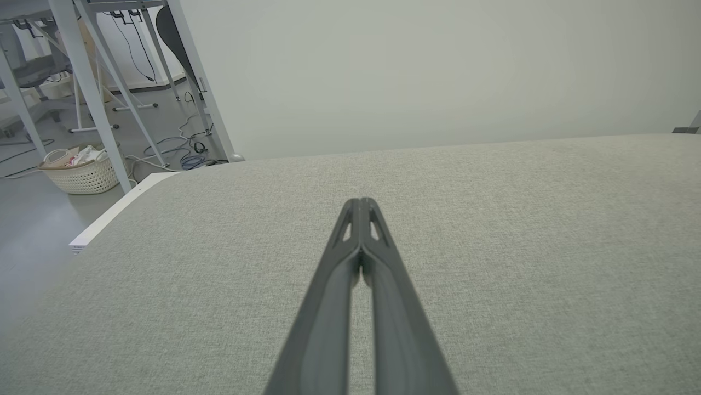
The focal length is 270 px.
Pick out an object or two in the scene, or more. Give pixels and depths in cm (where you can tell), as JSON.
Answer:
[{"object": "floor", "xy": [33, 230]}, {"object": "white woven basket", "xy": [82, 174], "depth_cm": 114.0}]

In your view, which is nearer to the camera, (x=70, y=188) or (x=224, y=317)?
(x=224, y=317)

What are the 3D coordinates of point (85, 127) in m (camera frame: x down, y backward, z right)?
(-0.492, -2.043, -2.147)

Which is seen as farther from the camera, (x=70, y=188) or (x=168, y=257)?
(x=70, y=188)

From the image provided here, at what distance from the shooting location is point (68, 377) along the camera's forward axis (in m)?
0.199

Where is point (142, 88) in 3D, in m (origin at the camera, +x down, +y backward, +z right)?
(-0.908, -2.358, -1.916)

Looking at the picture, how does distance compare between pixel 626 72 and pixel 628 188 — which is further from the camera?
pixel 626 72

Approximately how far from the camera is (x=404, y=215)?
31.3 cm

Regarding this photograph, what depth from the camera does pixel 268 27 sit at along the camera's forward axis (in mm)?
571

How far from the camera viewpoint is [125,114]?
7.339 feet

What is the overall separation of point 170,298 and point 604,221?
0.455 m

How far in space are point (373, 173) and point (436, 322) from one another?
0.748 ft

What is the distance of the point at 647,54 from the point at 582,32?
0.157 m

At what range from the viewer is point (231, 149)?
781mm

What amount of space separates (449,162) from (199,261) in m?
0.363

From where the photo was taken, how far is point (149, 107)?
2.288 metres

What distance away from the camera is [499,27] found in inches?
20.80

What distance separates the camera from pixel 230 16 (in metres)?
0.564
